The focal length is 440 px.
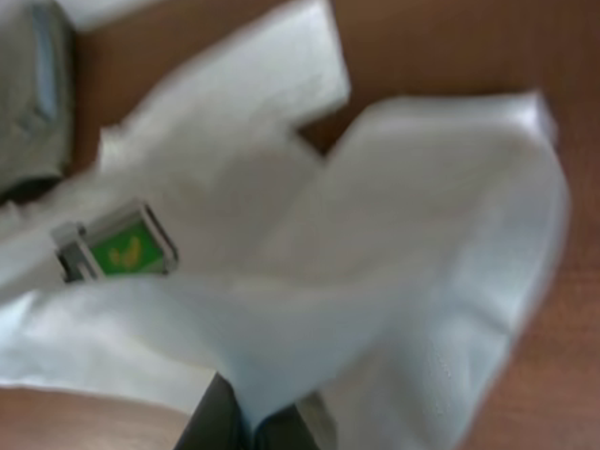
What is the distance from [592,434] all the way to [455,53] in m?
0.323

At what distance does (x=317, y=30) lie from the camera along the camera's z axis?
0.477m

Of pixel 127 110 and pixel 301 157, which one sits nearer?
pixel 301 157

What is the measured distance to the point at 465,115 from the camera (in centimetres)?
41.3

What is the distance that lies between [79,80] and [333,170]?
448 millimetres

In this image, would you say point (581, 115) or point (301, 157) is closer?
point (581, 115)

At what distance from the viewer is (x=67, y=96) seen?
622 millimetres

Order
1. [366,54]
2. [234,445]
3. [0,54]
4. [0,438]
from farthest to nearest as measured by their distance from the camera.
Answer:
[0,54], [0,438], [366,54], [234,445]

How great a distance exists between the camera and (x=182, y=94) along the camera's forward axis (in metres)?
0.536

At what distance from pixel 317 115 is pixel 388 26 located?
0.111 meters

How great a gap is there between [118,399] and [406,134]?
0.443m

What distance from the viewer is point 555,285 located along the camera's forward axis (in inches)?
14.10

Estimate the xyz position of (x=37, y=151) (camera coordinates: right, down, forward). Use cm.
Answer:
(-38.5, -10.9, 60.1)

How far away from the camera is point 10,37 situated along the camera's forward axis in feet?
2.056

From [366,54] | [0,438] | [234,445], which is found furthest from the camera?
[0,438]

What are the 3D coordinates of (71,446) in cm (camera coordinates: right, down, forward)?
(-29.1, 28.3, 52.2)

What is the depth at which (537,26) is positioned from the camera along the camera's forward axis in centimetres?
39.9

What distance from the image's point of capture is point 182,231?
518mm

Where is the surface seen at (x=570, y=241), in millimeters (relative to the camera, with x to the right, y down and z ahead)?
(204, 13, 360)

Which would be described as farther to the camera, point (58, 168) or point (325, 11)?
point (58, 168)

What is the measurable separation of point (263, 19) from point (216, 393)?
52.0 cm

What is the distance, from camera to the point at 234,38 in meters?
0.531

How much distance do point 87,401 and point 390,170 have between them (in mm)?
459
